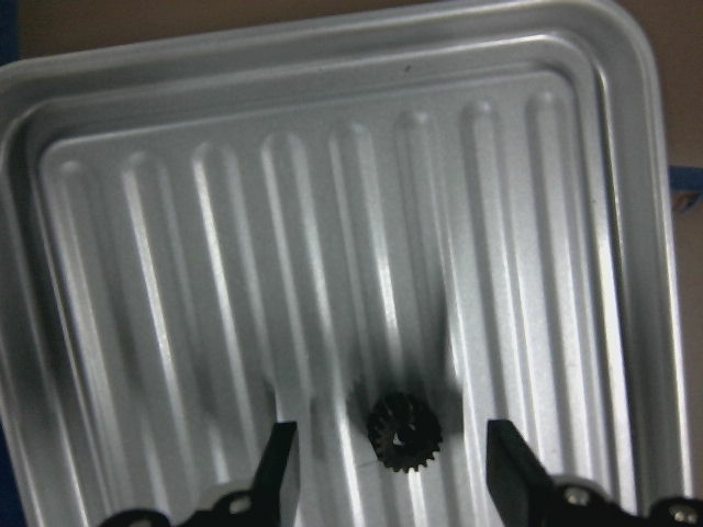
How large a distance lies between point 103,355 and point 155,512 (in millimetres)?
66

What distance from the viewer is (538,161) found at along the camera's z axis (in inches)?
6.31

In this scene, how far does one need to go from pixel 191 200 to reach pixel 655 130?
0.466 ft

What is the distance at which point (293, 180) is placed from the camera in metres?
0.155

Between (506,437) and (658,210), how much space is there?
8.4cm

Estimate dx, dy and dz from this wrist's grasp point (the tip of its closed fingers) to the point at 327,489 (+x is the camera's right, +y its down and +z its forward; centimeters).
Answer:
(-2.0, 1.6, 0.6)

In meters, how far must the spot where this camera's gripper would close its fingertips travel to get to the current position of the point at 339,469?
0.020

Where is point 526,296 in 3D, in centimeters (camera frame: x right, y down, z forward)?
(5.6, 1.1, 16.5)

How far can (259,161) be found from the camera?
15.4 cm

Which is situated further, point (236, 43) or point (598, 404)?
point (598, 404)

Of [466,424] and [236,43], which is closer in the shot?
[236,43]

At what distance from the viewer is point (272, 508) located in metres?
0.113

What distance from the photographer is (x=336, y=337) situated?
162 mm

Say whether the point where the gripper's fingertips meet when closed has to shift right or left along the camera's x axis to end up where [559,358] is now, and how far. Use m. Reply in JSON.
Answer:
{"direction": "right", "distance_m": 0.056}

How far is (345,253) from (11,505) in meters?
0.134

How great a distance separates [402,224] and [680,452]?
0.385ft

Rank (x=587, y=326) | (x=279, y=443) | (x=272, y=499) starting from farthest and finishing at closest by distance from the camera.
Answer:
(x=587, y=326)
(x=279, y=443)
(x=272, y=499)

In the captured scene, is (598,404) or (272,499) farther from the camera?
(598,404)

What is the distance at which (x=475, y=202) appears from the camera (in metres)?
0.160

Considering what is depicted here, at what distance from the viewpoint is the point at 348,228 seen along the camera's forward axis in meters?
0.158

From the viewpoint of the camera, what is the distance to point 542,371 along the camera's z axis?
0.550 ft

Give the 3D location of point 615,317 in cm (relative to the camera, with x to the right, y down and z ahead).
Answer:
(8.6, 1.8, 16.8)

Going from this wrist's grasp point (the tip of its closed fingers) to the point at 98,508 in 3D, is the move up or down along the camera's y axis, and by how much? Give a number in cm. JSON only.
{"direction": "down", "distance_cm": 2.0}

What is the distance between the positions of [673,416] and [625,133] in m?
0.093

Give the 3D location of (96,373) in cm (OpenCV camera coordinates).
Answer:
(-7.9, 3.4, 15.7)

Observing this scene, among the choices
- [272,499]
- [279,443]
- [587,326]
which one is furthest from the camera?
[587,326]

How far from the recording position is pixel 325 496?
167mm
